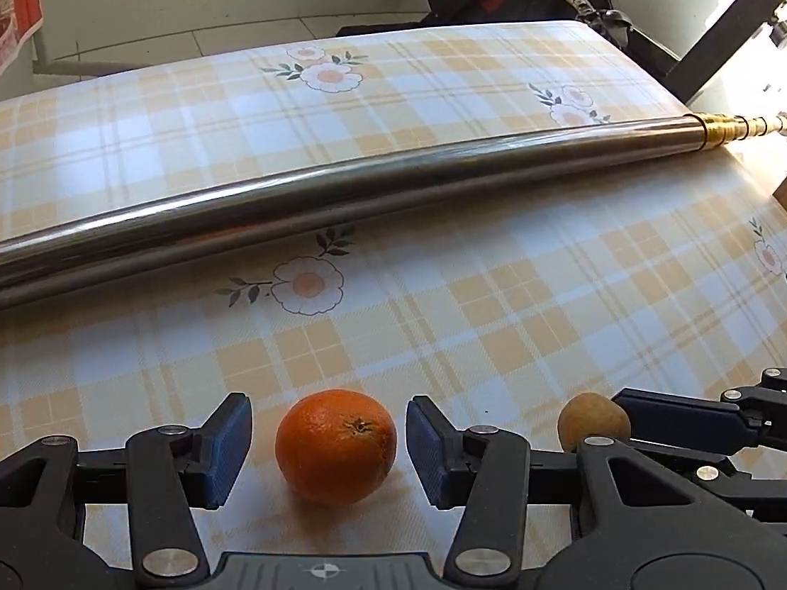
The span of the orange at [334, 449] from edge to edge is 3 centimetres.
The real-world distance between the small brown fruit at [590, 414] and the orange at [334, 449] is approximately 10 centimetres.
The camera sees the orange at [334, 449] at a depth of 13 centimetres.
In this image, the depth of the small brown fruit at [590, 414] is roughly 17 centimetres.
